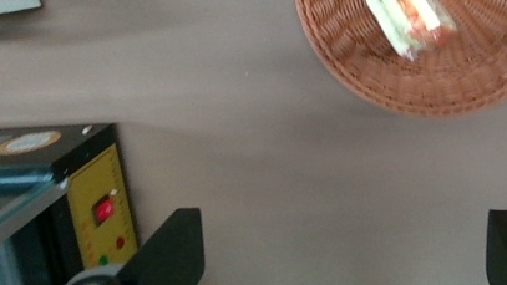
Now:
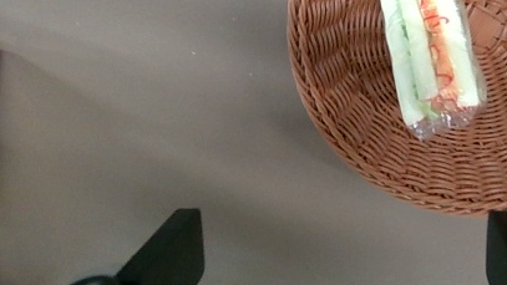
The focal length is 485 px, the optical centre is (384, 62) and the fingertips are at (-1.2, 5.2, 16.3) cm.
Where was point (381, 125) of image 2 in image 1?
[394, 72]
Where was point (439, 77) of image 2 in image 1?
[410, 17]
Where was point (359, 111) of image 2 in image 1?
[374, 68]
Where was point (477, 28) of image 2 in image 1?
out of view
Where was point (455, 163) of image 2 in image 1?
[456, 80]
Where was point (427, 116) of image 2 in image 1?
[411, 44]
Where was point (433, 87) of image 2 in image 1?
[407, 24]
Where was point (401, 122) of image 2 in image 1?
[407, 65]
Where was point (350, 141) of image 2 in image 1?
[375, 89]
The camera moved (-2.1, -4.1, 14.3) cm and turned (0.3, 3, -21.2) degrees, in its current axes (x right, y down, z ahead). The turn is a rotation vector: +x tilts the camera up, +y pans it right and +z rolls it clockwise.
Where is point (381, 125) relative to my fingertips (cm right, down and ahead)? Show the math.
Same point in image 1: (394, 72)
Lens distortion: small
Corrected for the turn = (394, 72) rotated by (-0.3, -3, 21.2) degrees = (364, 73)
Disparity in y = 73 − 125 = -52 px
Pixels from centre = 73 − 62 = 11 px
Depth = (focal length × move down − pixels from centre × move ahead) ÷ disparity = (485 × (-4.1) − 11 × 14.3) ÷ (-52) = (-1988.5 − 157.3) ÷ (-52) = -2145.8 ÷ (-52) = 41.3 cm
Right of the camera = (x − centre x) × depth ÷ focal length = (381 − 384) × 41.3 ÷ 485 = -0.3 cm
Down from the camera = (y − centre y) × depth ÷ focal length = (125 − 62) × 41.3 ÷ 485 = 5.4 cm
Offset = (right, down, depth) − fingertips = (-0.3, 5.4, 41.3) − (-1.2, 5.2, 16.3) = (0.9, 0.2, 25.0) cm
Between the fingers? no
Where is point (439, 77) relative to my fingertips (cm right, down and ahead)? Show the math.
Same point in image 1: (410, 17)
Lens distortion: small
Corrected for the turn = (410, 17) rotated by (-0.3, -3, 21.2) degrees = (399, 27)
Disparity in y = 27 − 77 = -50 px
Pixels from centre = 27 − 62 = -35 px
Depth = (focal length × move down − pixels from centre × move ahead) ÷ disparity = (485 × (-4.1) − (-35) × 14.3) ÷ (-50) = (-1988.5 − (-500.5)) ÷ (-50) = -1488 ÷ (-50) = 29.8 cm
Right of the camera = (x − centre x) × depth ÷ focal length = (439 − 384) × 29.8 ÷ 485 = 3.4 cm
Down from the camera = (y − centre y) × depth ÷ focal length = (77 − 62) × 29.8 ÷ 485 = 0.9 cm
Offset = (right, down, depth) − fingertips = (3.4, 0.9, 29.8) − (-1.2, 5.2, 16.3) = (4.6, -4.3, 13.5) cm
Between the fingers? no
